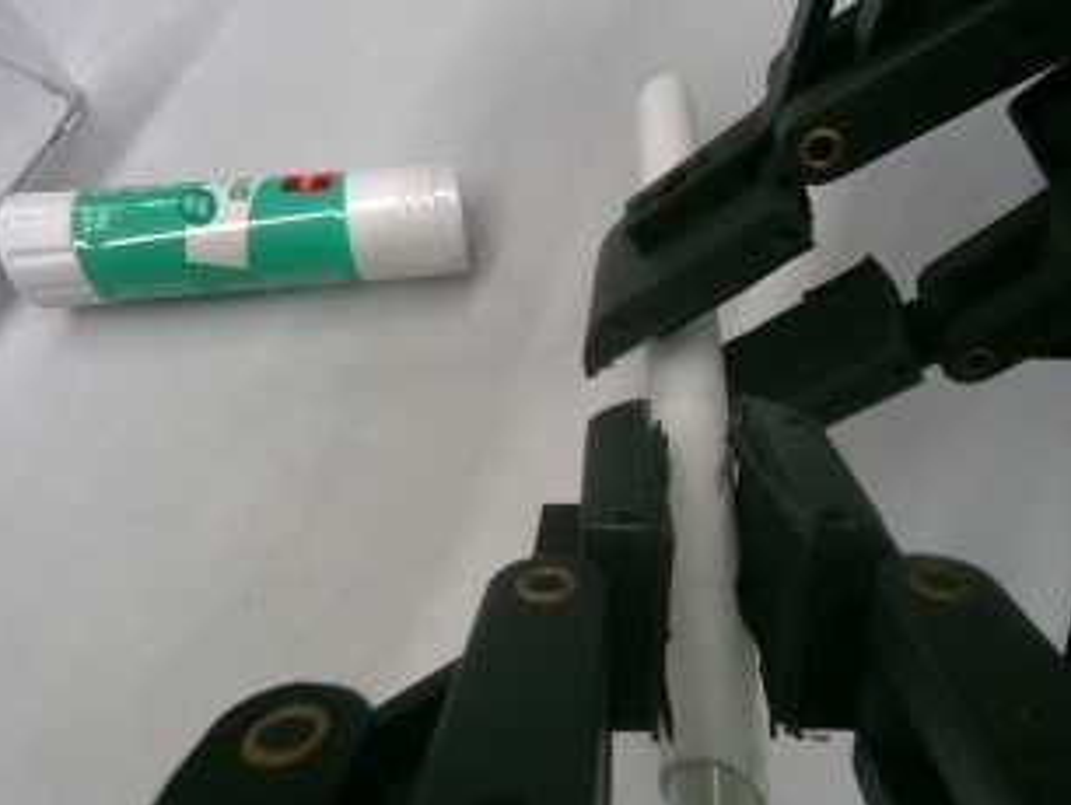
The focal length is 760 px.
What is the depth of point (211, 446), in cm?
17.4
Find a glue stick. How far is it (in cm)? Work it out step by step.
Pixel: (313, 229)
Endpoints: (2, 253), (459, 220)
Span in the image = √((459 − 2)² + (253 − 220)²) = 458 px
Physical span ≈ 9.5 cm
Distance from the camera = focal length × physical span ÷ span in the image = 760 × 9.5 ÷ 458 = 15.8 cm
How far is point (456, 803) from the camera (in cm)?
4.7
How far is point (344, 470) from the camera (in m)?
0.18
